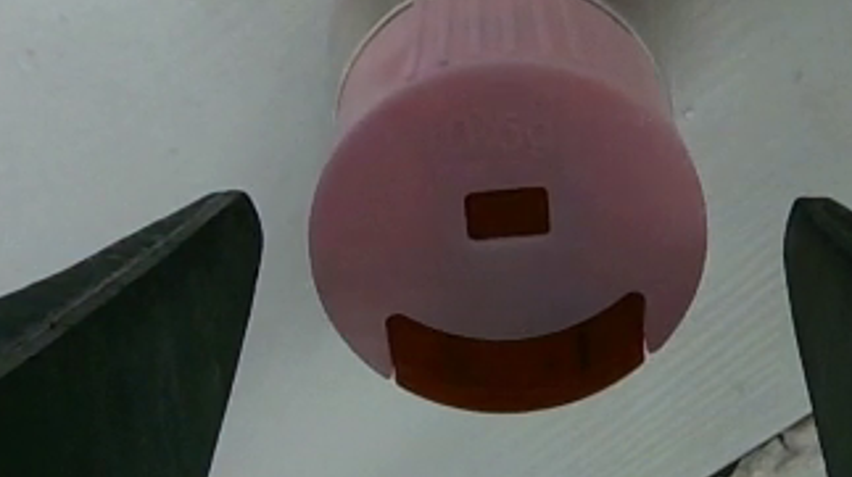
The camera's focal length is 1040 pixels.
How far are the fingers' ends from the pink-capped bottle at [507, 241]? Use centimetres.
3.4

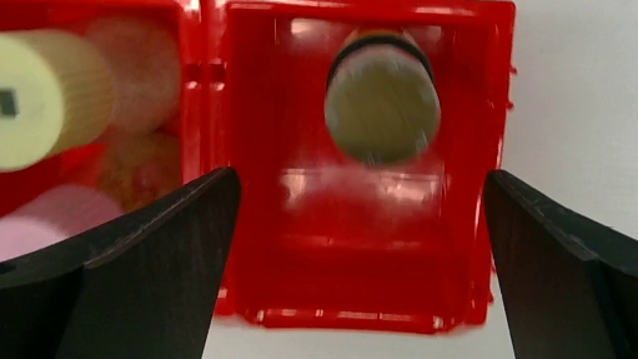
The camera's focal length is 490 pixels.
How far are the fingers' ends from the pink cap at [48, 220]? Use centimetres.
11.7

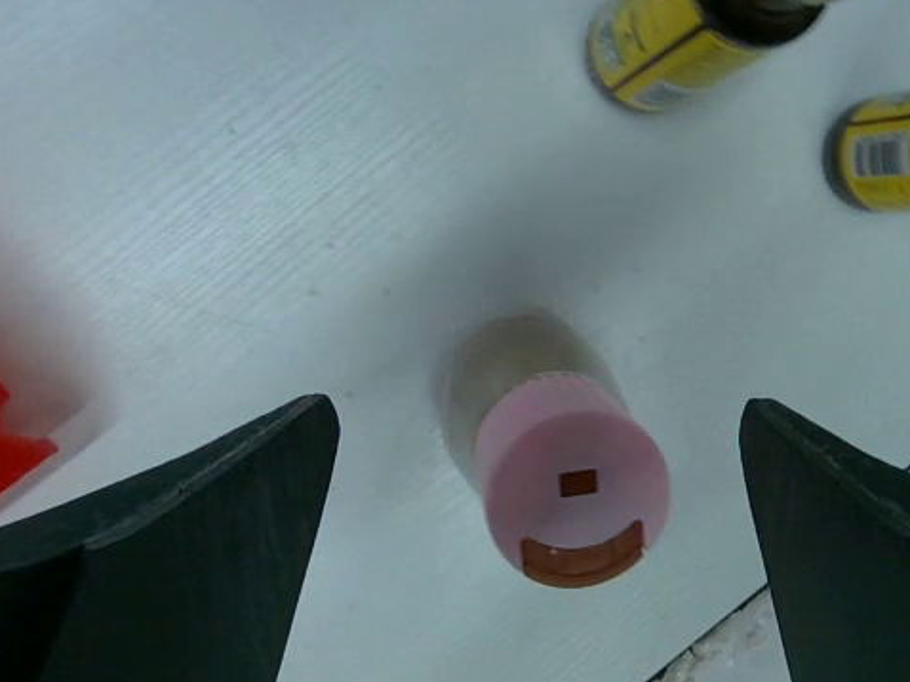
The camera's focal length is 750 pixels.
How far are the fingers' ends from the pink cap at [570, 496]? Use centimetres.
3.6

